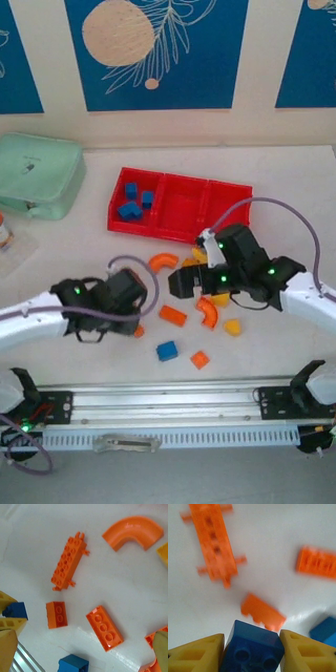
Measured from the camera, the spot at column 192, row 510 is 5.7 inches away.
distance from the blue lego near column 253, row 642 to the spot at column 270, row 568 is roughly 4.6 inches
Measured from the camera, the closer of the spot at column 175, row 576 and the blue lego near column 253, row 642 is the blue lego near column 253, row 642.
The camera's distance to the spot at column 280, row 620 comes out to 5.8 inches.
